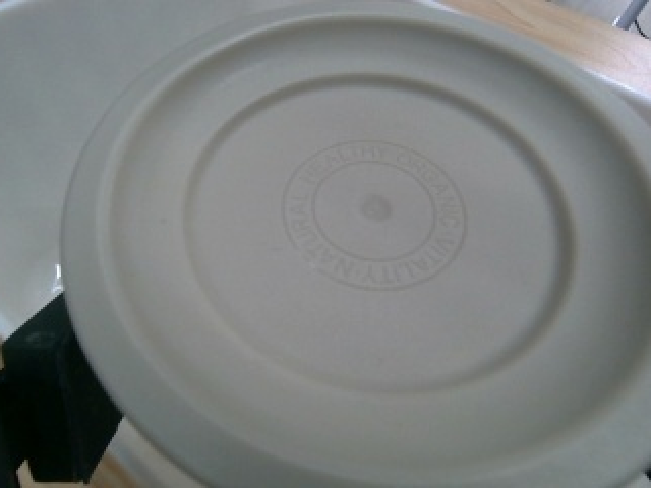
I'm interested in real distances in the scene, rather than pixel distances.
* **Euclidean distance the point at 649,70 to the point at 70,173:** 36.3 centimeters
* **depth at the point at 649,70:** 31.0 centimeters
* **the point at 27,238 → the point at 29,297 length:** 2.2 centimeters
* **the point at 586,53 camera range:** 31.3 centimeters
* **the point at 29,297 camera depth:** 15.7 centimeters
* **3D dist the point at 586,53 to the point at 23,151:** 34.5 centimeters
